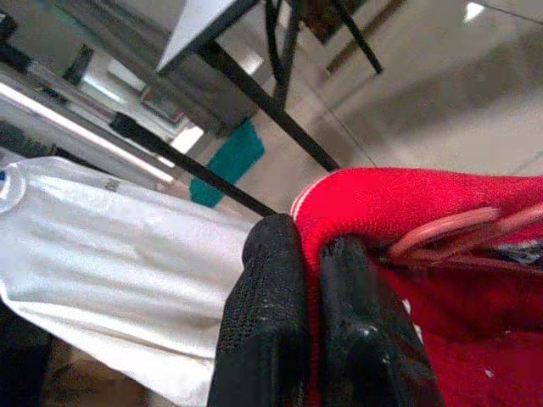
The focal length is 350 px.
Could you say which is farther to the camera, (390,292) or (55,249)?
(55,249)

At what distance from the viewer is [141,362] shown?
34.0cm

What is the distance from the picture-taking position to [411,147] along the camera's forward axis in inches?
38.90

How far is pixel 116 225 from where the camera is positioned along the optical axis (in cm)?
49.3

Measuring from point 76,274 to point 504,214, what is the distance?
417 mm

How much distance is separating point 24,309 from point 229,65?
484 millimetres

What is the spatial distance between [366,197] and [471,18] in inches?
48.51

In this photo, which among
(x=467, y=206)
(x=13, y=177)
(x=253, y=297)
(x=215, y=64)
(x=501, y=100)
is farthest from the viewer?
(x=501, y=100)

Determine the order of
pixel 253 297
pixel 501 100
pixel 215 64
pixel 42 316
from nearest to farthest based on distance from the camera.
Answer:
pixel 253 297
pixel 42 316
pixel 215 64
pixel 501 100

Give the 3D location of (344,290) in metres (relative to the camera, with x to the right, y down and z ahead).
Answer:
(0.013, 0.015, 0.062)

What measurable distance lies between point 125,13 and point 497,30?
4.167 ft

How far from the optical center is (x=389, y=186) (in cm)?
8.3

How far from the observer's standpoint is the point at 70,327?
0.328m

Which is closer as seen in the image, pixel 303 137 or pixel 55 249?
pixel 55 249

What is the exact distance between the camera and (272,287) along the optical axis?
0.063m

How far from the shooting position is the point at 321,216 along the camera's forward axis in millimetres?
78

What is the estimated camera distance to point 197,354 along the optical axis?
37.1cm

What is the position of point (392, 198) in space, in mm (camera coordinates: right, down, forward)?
(28, -1, 81)

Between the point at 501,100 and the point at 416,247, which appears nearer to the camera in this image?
the point at 416,247

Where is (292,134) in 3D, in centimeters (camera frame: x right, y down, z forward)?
(4.0, -15.1, 73.5)

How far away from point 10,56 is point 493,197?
0.540 m

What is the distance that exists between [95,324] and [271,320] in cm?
35.5

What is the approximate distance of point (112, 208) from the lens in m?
0.508
